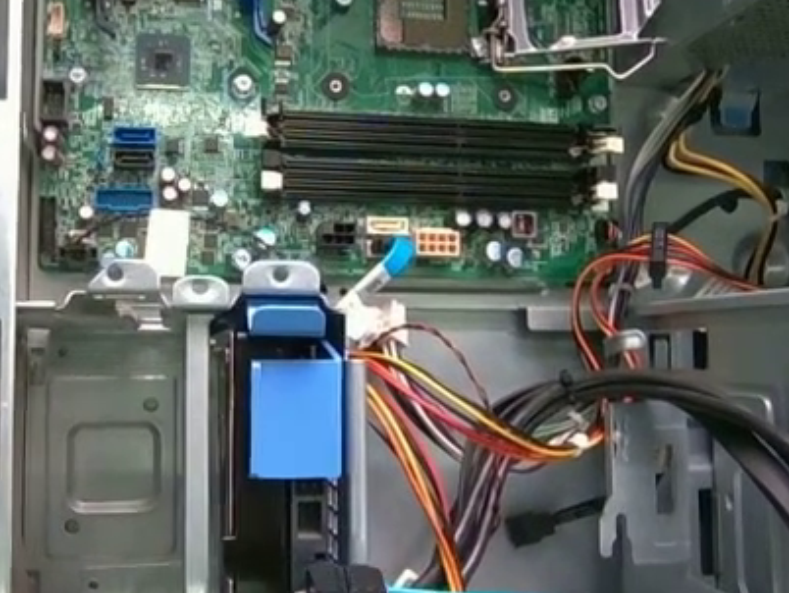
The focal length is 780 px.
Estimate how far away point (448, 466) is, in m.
0.319
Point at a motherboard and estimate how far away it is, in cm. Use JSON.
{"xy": [287, 73], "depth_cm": 32.4}
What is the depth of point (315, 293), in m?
0.174
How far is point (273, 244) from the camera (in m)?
0.316
